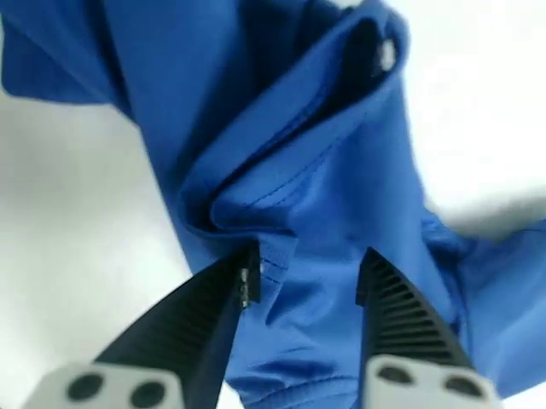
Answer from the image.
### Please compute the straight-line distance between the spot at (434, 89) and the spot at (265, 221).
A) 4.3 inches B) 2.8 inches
B

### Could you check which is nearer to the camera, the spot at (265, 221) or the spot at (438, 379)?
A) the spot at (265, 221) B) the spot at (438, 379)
B

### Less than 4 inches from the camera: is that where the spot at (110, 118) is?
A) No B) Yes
A

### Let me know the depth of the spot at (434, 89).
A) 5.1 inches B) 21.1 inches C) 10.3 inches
A

